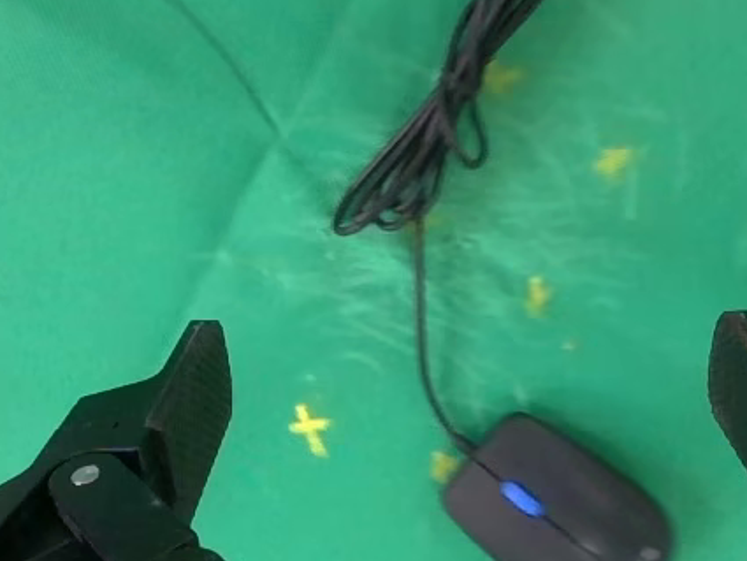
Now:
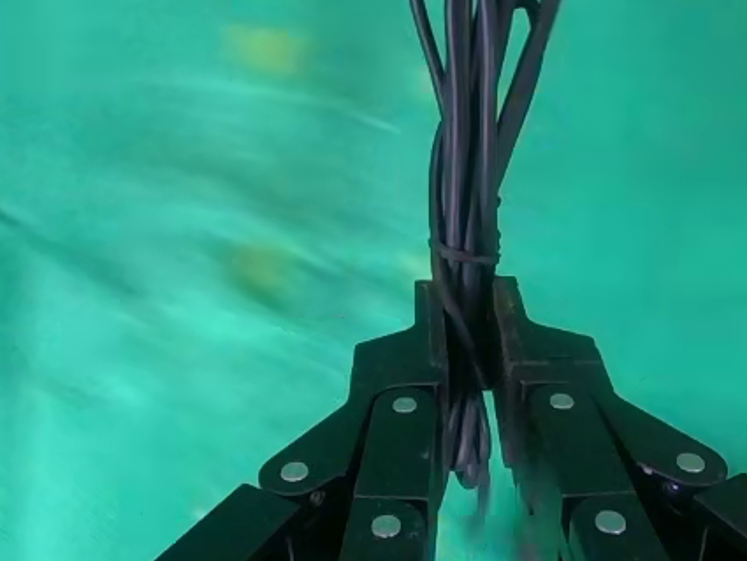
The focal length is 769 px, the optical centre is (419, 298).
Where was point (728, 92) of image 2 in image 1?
out of view
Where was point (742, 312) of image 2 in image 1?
out of view
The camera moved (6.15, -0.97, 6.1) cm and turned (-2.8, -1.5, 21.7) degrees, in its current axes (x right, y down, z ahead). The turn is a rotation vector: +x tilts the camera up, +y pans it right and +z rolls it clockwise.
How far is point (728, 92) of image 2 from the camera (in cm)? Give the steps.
In image 1: out of view, so can't triangulate
Depth by eye ≈ 26.4 cm
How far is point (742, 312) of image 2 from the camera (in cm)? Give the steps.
In image 1: out of view, so can't triangulate
Depth by eye ≈ 28.9 cm
